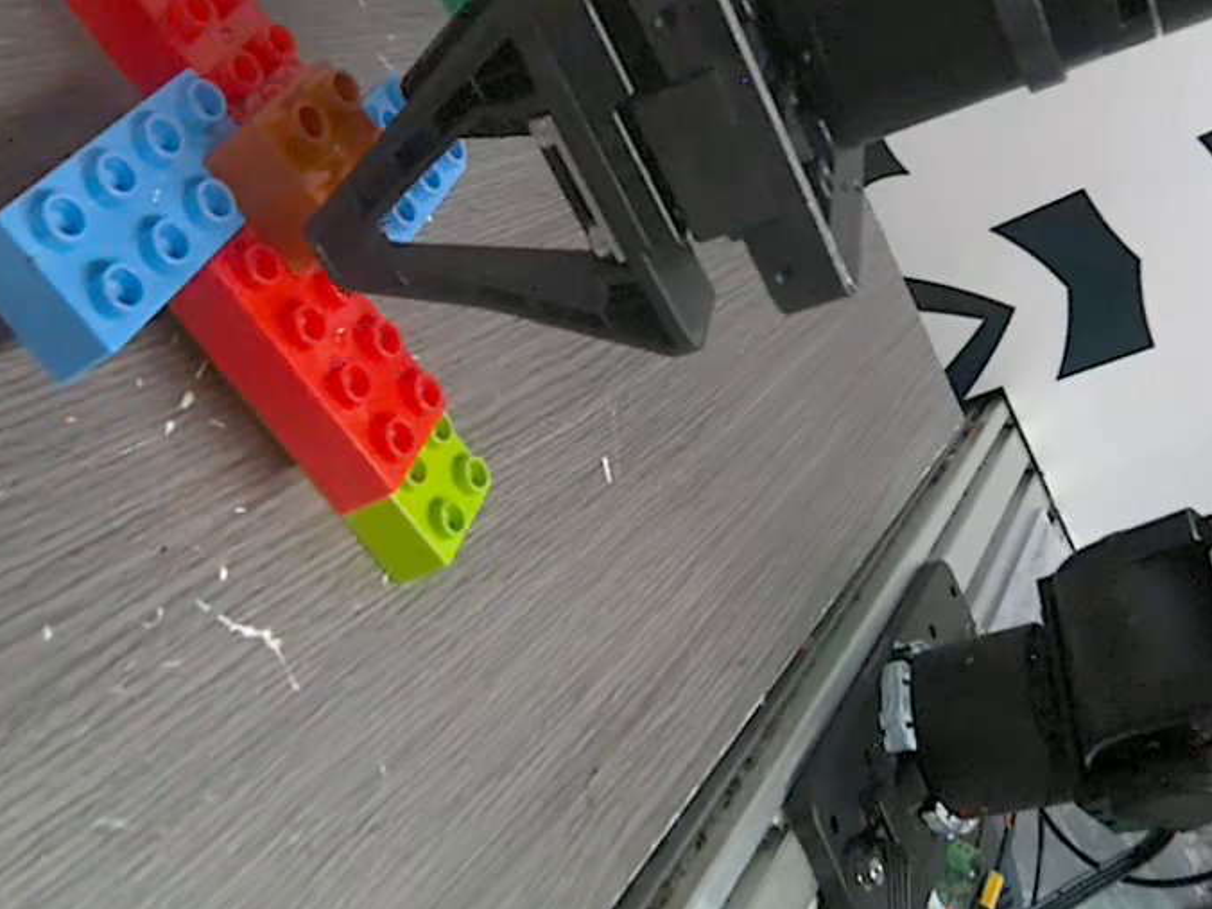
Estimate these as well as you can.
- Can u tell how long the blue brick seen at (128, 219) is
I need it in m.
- about 0.051 m
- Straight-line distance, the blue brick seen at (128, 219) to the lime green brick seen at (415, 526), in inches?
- about 3.9 in
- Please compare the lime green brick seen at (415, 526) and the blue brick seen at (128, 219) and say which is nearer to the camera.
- the blue brick
